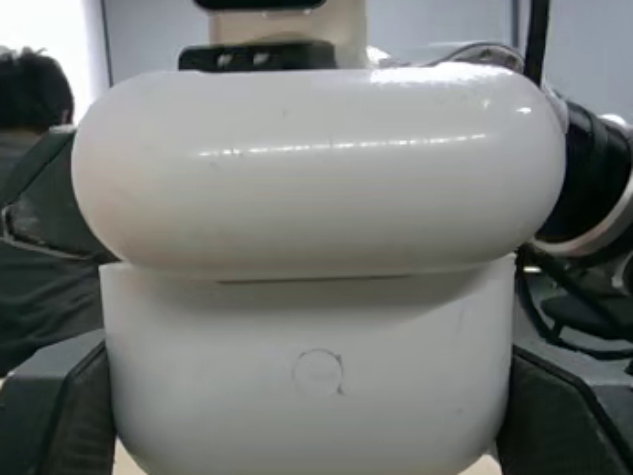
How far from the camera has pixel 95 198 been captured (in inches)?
3.09

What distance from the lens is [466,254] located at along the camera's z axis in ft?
0.264

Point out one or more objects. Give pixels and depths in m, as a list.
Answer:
- case [312, 300]: 0.084 m

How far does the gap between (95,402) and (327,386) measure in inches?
1.10

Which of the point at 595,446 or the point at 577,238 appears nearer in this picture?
the point at 595,446

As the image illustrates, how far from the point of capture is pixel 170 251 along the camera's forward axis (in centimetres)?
7.7

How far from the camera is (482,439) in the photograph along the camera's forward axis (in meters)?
0.089

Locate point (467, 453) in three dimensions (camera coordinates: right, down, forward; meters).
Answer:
(0.019, 0.027, 0.088)

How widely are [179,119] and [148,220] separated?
1.1 centimetres

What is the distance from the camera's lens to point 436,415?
85mm

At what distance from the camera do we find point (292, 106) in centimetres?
7.8

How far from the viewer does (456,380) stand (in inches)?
3.36

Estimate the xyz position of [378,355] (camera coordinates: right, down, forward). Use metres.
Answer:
(0.007, 0.014, 0.084)

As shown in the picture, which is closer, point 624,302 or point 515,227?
point 515,227

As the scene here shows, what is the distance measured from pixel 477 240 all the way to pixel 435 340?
0.044 ft

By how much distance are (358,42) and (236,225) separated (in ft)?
0.418

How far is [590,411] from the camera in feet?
0.242
